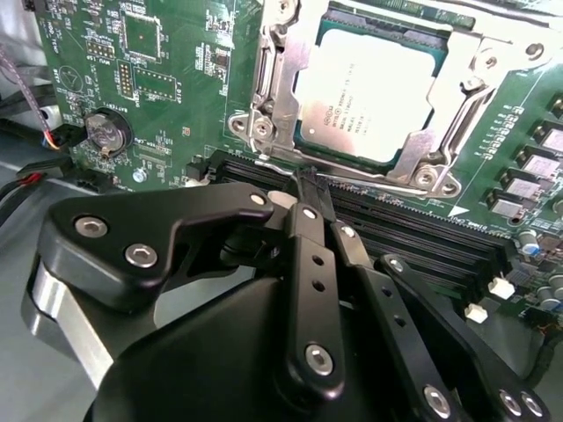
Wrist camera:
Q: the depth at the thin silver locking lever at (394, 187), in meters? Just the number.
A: 0.146
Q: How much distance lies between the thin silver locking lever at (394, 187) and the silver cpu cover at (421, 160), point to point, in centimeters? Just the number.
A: 1.6
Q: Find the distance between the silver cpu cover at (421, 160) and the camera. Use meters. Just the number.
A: 0.138
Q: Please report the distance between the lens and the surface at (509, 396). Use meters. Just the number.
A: 0.078
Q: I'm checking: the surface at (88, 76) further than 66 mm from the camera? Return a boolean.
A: true
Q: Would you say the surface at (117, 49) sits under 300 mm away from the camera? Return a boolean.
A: true
